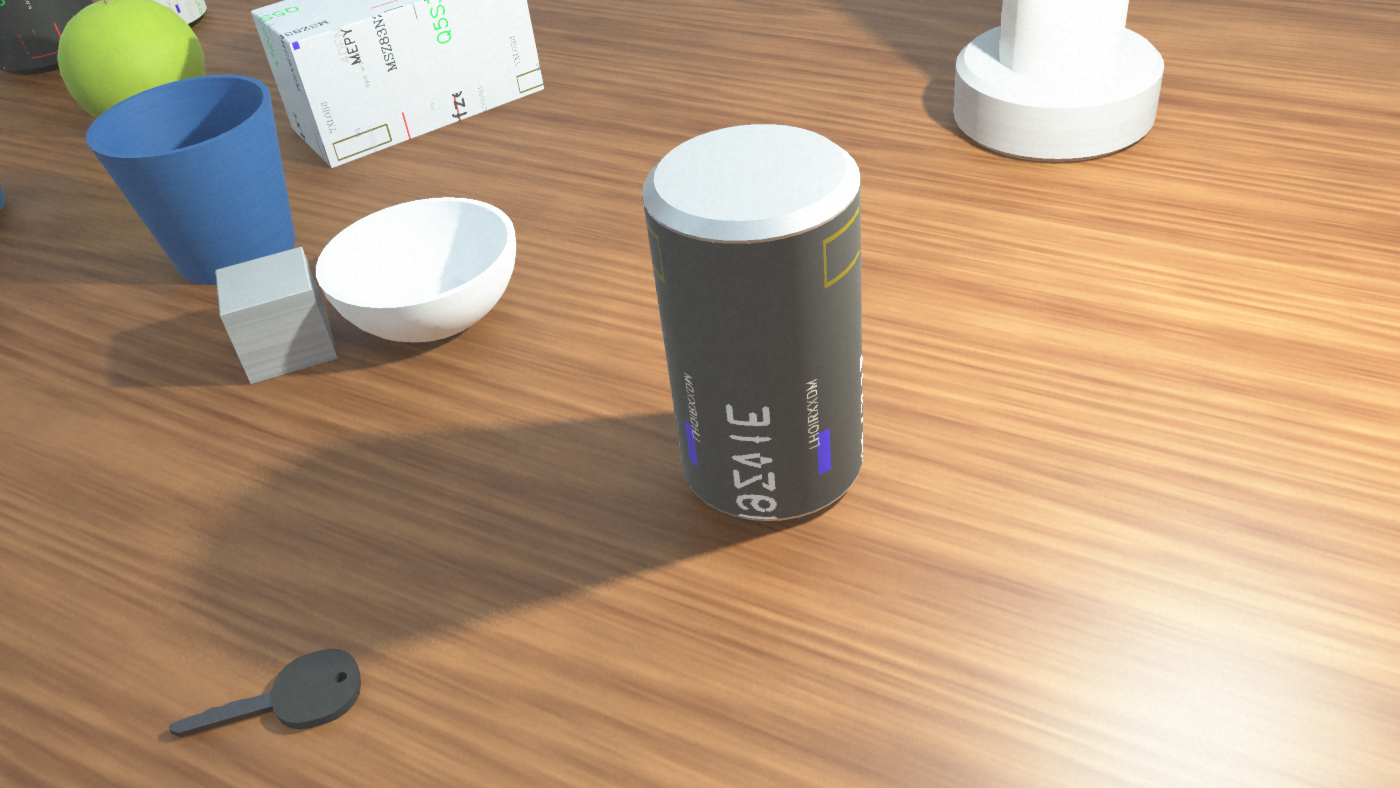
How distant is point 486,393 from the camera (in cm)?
47.2

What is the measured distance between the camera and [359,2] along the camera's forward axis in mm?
629

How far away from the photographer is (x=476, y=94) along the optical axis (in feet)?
2.19

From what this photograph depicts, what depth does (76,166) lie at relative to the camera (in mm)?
674

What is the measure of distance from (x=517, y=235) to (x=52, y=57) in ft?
1.44

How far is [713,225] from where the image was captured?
1.069 ft

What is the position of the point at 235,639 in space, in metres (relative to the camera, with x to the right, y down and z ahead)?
(-0.155, 0.082, 0.384)

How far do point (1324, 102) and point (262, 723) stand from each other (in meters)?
0.57

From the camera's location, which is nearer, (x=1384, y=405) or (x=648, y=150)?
(x=1384, y=405)

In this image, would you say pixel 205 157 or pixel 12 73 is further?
pixel 12 73

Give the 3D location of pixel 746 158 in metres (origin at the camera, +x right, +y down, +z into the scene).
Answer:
(0.014, -0.072, 0.351)

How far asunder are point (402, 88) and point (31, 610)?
13.68 inches

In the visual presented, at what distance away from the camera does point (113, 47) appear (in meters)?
0.65

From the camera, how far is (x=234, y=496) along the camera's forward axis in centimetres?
43.9

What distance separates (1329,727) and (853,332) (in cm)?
17.5

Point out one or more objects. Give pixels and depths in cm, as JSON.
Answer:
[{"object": "cup", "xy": [203, 182], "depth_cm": 51.5}, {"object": "box", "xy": [394, 67], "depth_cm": 63.0}]

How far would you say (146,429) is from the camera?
0.48m

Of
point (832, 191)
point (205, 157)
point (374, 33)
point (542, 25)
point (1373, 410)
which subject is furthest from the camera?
point (542, 25)
